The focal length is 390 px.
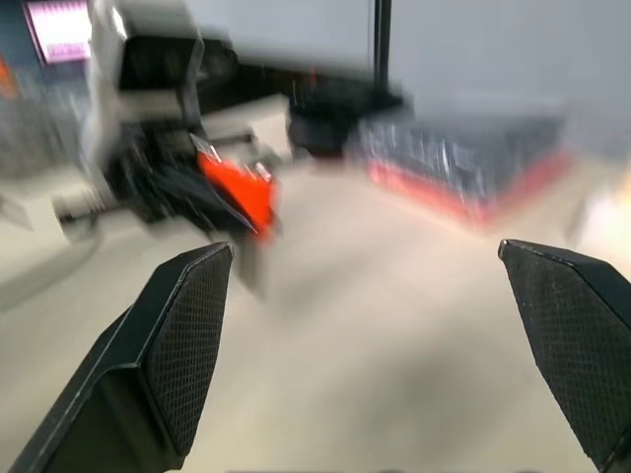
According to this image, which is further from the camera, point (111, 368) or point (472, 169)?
point (472, 169)

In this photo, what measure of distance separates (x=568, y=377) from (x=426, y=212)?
1.252 ft

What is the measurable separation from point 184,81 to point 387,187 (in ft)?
1.12

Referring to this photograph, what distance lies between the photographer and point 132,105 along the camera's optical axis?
19.2 centimetres

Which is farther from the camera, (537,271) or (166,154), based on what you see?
(166,154)

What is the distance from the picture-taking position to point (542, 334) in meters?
0.08

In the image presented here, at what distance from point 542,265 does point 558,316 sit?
0.01 meters

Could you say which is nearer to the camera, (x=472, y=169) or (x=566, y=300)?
(x=566, y=300)

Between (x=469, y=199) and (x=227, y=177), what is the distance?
0.34 m

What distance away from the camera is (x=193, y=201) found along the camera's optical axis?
0.605 feet

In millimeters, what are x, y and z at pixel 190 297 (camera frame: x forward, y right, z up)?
(75, -23, -12)

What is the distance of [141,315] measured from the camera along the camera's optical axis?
0.07 meters

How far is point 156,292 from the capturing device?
0.07 meters

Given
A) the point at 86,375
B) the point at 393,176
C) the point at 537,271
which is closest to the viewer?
the point at 86,375

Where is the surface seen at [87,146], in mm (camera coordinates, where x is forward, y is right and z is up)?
(206, -120, 47)

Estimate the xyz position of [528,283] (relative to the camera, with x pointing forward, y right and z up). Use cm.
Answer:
(9.0, 5.0, -1.1)

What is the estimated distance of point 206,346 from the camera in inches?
3.18

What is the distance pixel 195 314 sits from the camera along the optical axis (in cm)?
7.6

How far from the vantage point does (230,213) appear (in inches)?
6.83

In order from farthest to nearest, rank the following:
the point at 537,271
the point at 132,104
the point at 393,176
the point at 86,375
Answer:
the point at 393,176 → the point at 132,104 → the point at 537,271 → the point at 86,375

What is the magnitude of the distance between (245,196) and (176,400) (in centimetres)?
11.3

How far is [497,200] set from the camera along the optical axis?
45.3 centimetres

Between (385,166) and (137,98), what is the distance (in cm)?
37.8
